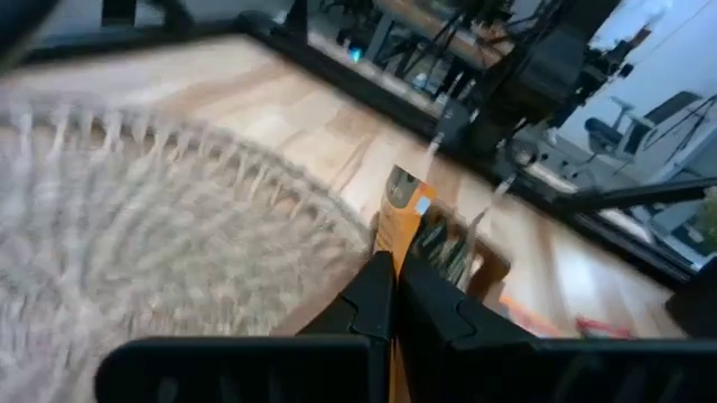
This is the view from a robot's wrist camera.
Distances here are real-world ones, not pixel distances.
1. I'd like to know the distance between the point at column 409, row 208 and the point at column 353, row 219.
Roughly 0.185 m.
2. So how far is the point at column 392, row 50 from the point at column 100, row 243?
Roughly 2.467 m.
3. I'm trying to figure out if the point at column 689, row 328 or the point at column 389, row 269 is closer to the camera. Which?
The point at column 389, row 269.
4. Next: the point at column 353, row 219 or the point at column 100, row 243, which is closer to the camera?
The point at column 100, row 243.
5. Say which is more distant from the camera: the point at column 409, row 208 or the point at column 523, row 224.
The point at column 523, row 224.
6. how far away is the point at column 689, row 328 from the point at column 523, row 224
Roughly 0.211 m.
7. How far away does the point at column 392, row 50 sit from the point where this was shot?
Roughly 2.399 m.
